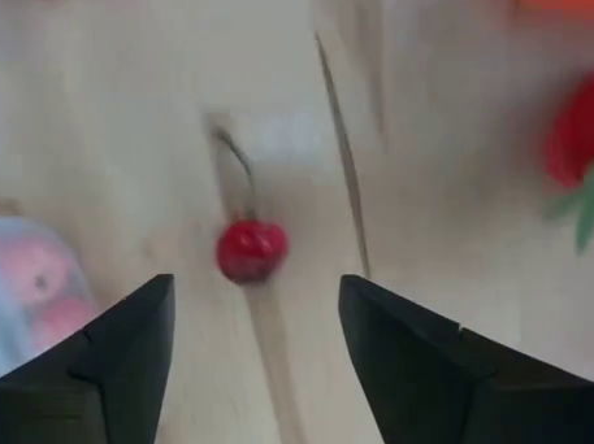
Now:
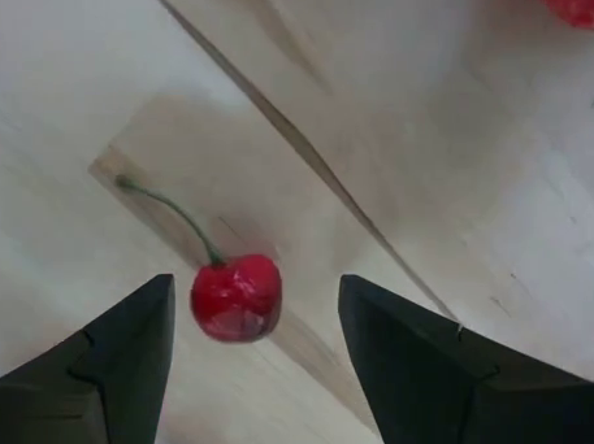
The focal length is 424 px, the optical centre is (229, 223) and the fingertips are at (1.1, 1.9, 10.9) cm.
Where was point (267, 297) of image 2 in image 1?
[271, 258]
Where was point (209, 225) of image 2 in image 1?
[261, 192]
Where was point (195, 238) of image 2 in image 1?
[243, 194]
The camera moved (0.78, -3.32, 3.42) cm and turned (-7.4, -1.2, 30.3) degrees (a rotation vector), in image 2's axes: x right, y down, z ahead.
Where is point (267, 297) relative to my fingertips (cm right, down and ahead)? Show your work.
Same point in image 1: (271, 258)
Lens distortion: small
Without the rotation = (271, 258) rotated by (7.4, 1.2, -30.3) degrees = (277, 177)
Parallax in y = 177 - 297 = -120 px
Pixels from centre = 177 - 223 = -46 px
Depth = (focal length × move down - pixels from centre × move ahead) / parallax = (424 × (-3.32) - (-46) × 3.42) / (-120) = (-1407.68 - (-157.32)) / (-120) = -1250.36 / (-120) = 10.4 cm
Right of the camera = (x - centre x) × depth / focal length = (267 - 229) × 10.4 / 424 = 0.9 cm
Down from the camera = (y - centre y) × depth / focal length = (297 - 223) × 10.4 / 424 = 1.8 cm
Offset = (right, down, depth) - fingertips = (0.9, 1.8, 10.4) - (1.1, 1.9, 10.9) = (-0.2, -0.1, -0.5) cm
Would closing now pinch that exact spot? yes
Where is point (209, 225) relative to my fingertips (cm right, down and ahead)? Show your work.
Same point in image 1: (261, 192)
Lens distortion: small
Without the rotation = (261, 192) rotated by (7.4, 1.2, -30.3) degrees = (235, 124)
Parallax in y = 124 - 225 = -101 px
Pixels from centre = 124 - 223 = -99 px
Depth = (focal length × move down - pixels from centre × move ahead) / parallax = (424 × (-3.32) - (-99) × 3.42) / (-101) = (-1407.68 - (-338.58)) / (-101) = -1069.1 / (-101) = 10.6 cm
Right of the camera = (x - centre x) × depth / focal length = (209 - 229) × 10.6 / 424 = -0.5 cm
Down from the camera = (y - centre y) × depth / focal length = (225 - 223) × 10.6 / 424 = 0.0 cm
Offset = (right, down, depth) - fingertips = (-0.5, 0.0, 10.6) - (1.1, 1.9, 10.9) = (-1.6, -1.9, -0.3) cm
Would closing now pinch that exact spot? maybe
